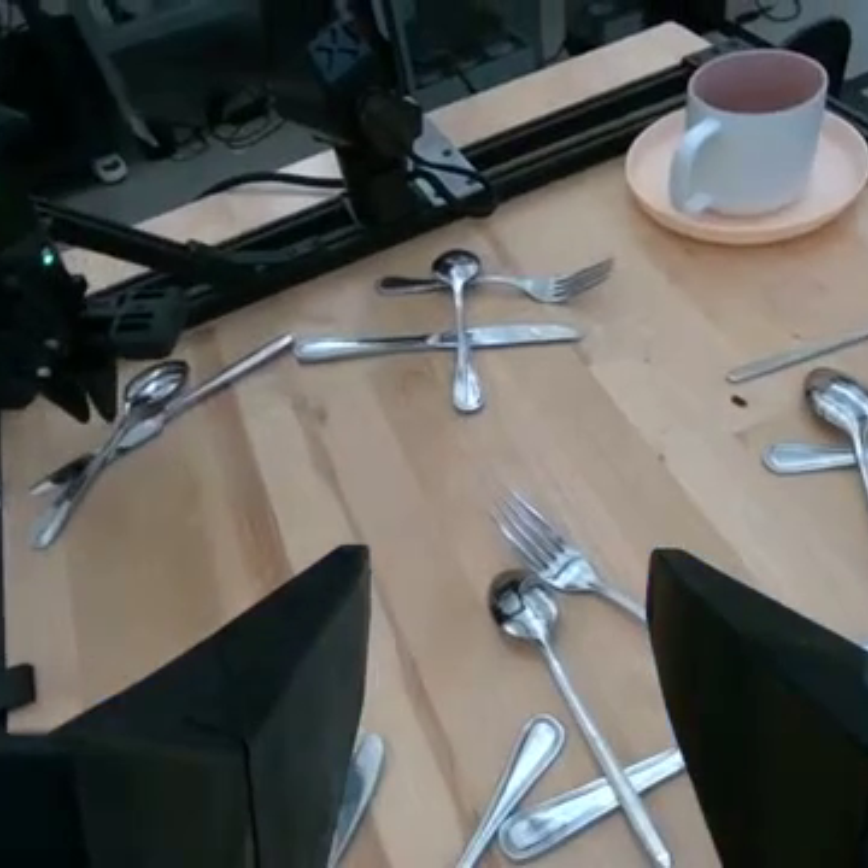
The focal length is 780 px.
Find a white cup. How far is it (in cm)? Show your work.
Location: (741, 165)
Edges: (688, 121), (815, 148)
Apparent span = √((815 - 688)² + (148 - 121)²) = 130 px
Physical span ≈ 9.4 cm
Depth = focal length · physical span / apparent span = 780 · 9.4 / 130 = 56.4 cm
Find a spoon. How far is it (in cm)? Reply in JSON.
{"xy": [845, 401], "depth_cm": 47.7}
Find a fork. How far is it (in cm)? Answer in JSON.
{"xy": [555, 558], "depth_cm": 45.0}
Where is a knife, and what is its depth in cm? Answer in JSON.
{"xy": [490, 336], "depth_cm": 57.3}
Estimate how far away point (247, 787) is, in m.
0.056
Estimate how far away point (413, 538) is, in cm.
48.0
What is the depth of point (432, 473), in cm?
50.9
